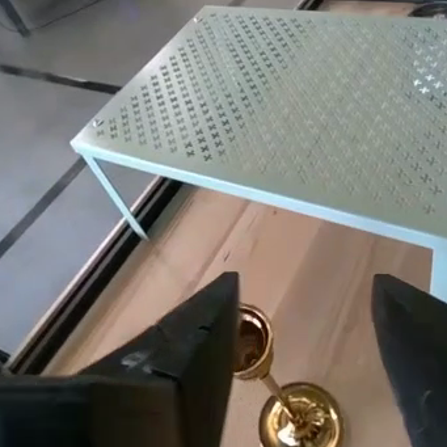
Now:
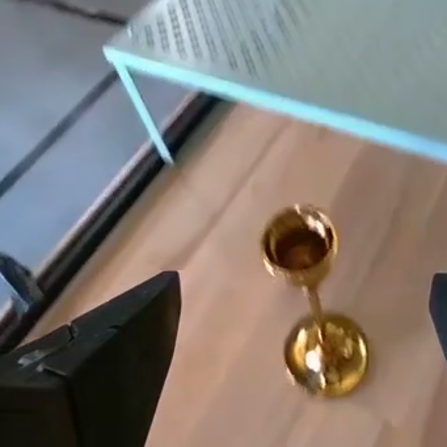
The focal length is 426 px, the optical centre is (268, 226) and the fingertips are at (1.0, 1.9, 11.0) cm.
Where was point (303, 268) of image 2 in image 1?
[251, 361]
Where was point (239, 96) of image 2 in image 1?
[195, 182]
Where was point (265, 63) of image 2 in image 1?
[220, 149]
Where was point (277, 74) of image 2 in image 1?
[231, 158]
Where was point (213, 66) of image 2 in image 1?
[171, 156]
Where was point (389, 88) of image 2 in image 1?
[334, 169]
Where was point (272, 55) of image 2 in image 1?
[226, 142]
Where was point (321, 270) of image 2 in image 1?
[268, 359]
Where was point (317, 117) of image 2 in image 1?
[268, 200]
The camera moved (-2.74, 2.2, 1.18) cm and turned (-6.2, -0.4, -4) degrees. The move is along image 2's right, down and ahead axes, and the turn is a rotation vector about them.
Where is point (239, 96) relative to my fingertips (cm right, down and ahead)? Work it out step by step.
Same point in image 1: (195, 182)
Lens distortion: small
Corrected for the turn = (195, 182) rotated by (6.2, 0.4, 4) degrees = (202, 130)
Disparity in x = 202 - 239 = -37 px
Pixels from centre = 202 - 268 = -66 px
Depth = (focal length · move right - pixels from centre · move ahead) / disparity = (426 · (-2.74) - (-66) · 1.18) / (-37) = (-1167.24 - (-77.88)) / (-37) = -1089.36 / (-37) = 29.4 cm
Right of the camera = (x - centre x) · depth / focal length = (239 - 268) · 29.4 / 426 = -2.0 cm
Down from the camera = (y - centre y) · depth / focal length = (96 - 226) · 29.4 / 426 = -9.0 cm
Offset = (right, down, depth) - fingertips = (-2.0, -9.0, 29.4) - (1.0, 1.9, 11.0) = (-3.0, -10.9, 18.4) cm
Between the fingers? no
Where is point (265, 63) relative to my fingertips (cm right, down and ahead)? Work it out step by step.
Same point in image 1: (220, 149)
Lens distortion: small
Corrected for the turn = (220, 149) rotated by (6.2, 0.4, 4) degrees = (229, 97)
Disparity in x = 229 - 265 = -36 px
Pixels from centre = 229 - 268 = -39 px
Depth = (focal length · move right - pixels from centre · move ahead) / disparity = (426 · (-2.74) - (-39) · 1.18) / (-36) = (-1167.24 - (-46.02)) / (-36) = -1121.22 / (-36) = 31.1 cm
Right of the camera = (x - centre x) · depth / focal length = (265 - 268) · 31.1 / 426 = -0.2 cm
Down from the camera = (y - centre y) · depth / focal length = (63 - 226) · 31.1 / 426 = -11.9 cm
Offset = (right, down, depth) - fingertips = (-0.2, -11.9, 31.1) - (1.0, 1.9, 11.0) = (-1.2, -13.8, 20.1) cm
Between the fingers? no
